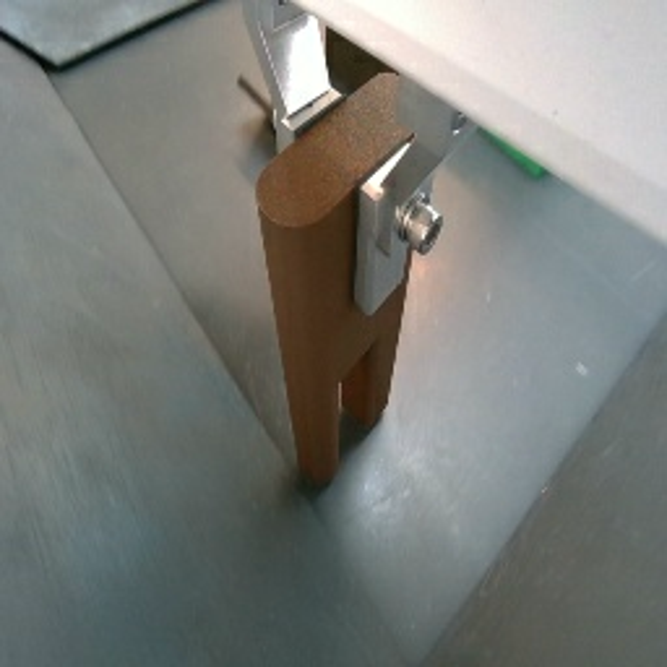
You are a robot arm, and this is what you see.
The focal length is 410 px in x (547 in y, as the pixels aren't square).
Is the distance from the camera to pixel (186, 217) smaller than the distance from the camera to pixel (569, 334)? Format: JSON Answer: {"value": false}
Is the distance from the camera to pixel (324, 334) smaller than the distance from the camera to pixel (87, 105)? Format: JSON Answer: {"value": true}
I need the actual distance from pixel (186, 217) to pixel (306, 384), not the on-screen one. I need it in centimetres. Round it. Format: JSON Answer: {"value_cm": 21}
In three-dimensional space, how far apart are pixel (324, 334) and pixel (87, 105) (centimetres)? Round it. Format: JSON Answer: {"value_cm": 37}
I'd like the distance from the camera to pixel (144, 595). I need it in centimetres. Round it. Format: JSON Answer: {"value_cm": 14}
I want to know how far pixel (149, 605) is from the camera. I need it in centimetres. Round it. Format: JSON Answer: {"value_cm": 14}
